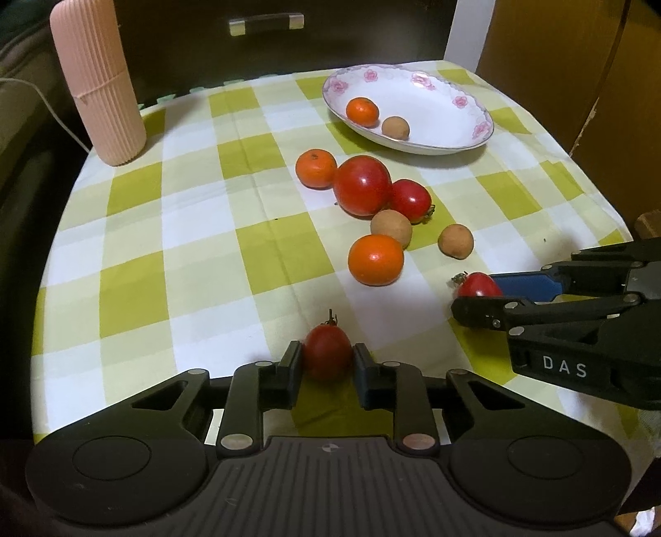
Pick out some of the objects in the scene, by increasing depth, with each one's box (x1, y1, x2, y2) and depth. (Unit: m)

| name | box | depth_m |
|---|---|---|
| orange fruit | [348, 235, 404, 286] | 0.179 |
| brown round fruit | [370, 209, 412, 249] | 0.198 |
| brown round fruit | [438, 223, 474, 259] | 0.199 |
| orange fruit | [295, 149, 338, 188] | 0.221 |
| brown round fruit | [381, 116, 410, 140] | 0.252 |
| orange fruit | [345, 97, 379, 128] | 0.256 |
| white floral plate | [322, 64, 494, 155] | 0.298 |

